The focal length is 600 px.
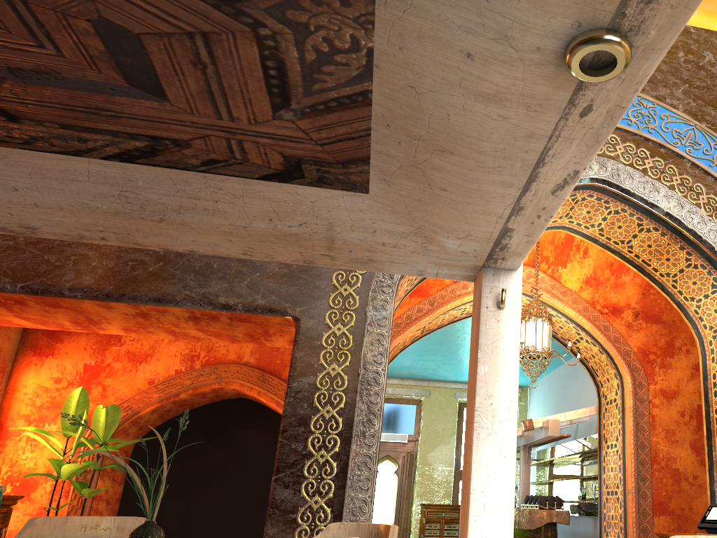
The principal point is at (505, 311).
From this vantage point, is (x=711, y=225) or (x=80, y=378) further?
(x=80, y=378)

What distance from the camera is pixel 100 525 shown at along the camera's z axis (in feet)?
10.5

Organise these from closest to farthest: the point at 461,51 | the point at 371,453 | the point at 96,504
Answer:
1. the point at 461,51
2. the point at 371,453
3. the point at 96,504

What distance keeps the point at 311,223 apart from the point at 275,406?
5623 mm

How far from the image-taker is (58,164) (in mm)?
2419

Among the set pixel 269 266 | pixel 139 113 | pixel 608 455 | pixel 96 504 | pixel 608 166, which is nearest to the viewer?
pixel 139 113

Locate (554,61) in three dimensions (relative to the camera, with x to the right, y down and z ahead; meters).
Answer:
(0.13, -0.70, 1.66)

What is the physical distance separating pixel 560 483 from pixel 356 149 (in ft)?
38.3

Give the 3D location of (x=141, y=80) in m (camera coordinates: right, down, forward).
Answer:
(-1.18, -0.75, 1.93)

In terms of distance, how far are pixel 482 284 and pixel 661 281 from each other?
14.2 feet

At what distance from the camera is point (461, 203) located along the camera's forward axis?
2466 millimetres

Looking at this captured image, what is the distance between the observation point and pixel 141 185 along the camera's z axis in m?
2.52

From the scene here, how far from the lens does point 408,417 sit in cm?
1588

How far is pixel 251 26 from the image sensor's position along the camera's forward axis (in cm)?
170

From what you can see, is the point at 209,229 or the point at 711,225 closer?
the point at 209,229

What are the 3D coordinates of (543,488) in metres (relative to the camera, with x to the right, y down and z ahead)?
(1.05, 4.18, 14.11)

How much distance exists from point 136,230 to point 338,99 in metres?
1.45

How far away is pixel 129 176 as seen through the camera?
2.48 m

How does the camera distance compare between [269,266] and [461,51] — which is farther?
[269,266]

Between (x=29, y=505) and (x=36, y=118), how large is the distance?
665cm

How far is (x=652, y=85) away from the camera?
6520 mm

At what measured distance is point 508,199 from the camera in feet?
7.94

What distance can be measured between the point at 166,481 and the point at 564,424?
21.3 feet
